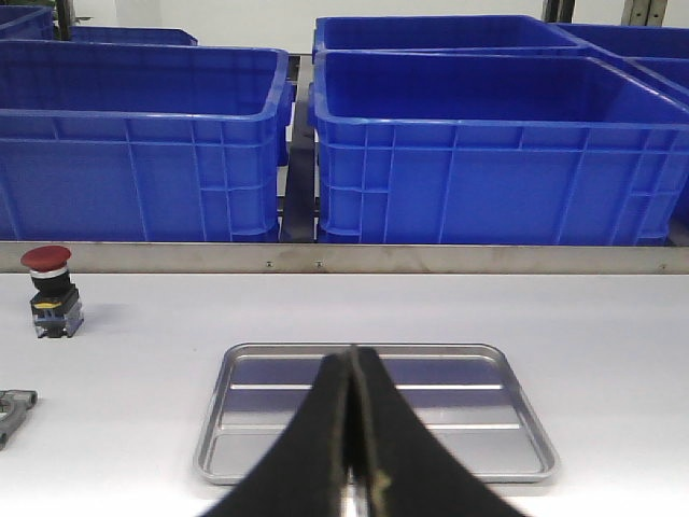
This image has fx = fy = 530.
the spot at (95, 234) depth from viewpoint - 59.5 centimetres
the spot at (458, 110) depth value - 85.4 centimetres
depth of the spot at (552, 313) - 53.9 centimetres
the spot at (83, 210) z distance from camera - 57.8 centimetres
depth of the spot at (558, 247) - 61.2 centimetres
